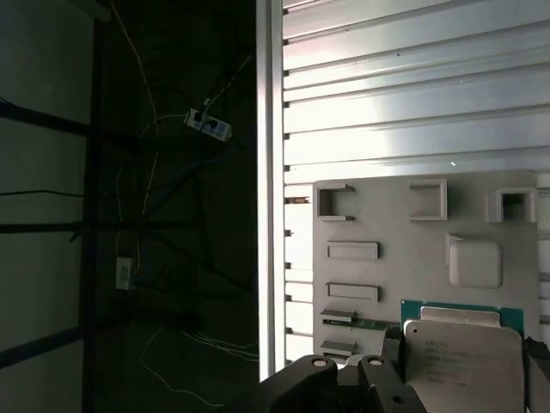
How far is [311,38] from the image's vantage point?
377 mm

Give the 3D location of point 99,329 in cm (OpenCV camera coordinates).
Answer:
(-76.4, 50.8, 148.1)

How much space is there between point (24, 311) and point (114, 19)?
1283mm

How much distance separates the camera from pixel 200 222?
1318mm

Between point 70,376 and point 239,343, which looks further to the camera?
point 70,376

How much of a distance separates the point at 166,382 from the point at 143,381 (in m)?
0.115

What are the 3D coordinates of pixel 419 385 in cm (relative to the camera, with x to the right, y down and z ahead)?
(5.9, 7.0, 13.7)

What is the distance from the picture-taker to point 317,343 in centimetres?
35.3

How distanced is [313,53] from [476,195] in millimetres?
224

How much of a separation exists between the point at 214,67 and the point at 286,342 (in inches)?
47.50

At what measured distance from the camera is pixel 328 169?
369mm

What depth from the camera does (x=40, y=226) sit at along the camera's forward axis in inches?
54.40

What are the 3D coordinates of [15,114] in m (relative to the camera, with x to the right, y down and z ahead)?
(-0.951, -0.363, 1.244)

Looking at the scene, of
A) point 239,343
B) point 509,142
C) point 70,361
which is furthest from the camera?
point 70,361

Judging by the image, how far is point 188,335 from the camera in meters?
1.338

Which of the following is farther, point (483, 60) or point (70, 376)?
point (70, 376)

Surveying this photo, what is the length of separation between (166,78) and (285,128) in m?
1.195

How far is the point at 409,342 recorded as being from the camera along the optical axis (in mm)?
143

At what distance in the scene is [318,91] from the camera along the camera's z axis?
372 mm

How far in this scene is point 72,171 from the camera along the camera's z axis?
1493 millimetres

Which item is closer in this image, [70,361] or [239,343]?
[239,343]

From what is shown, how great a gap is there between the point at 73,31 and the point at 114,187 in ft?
2.401

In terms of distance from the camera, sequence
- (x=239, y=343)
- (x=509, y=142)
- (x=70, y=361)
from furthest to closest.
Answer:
(x=70, y=361) → (x=239, y=343) → (x=509, y=142)
